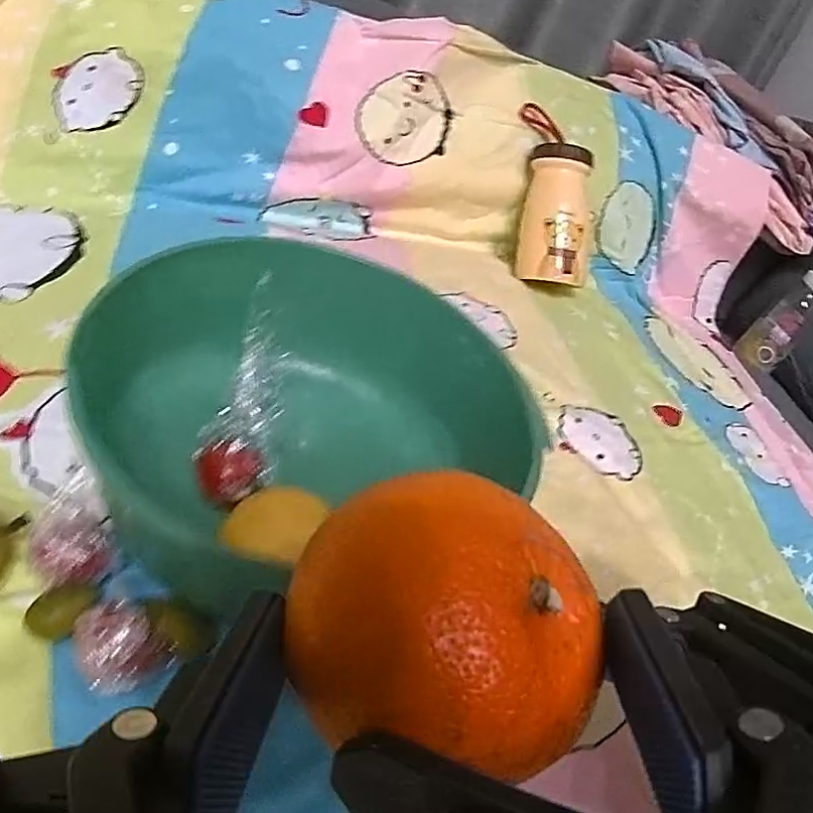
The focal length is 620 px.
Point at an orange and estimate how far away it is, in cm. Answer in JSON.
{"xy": [440, 613], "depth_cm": 9.2}
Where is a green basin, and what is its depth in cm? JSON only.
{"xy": [390, 381], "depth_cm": 34.5}
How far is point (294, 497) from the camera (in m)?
0.23
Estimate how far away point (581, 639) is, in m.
0.10
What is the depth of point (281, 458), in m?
0.30
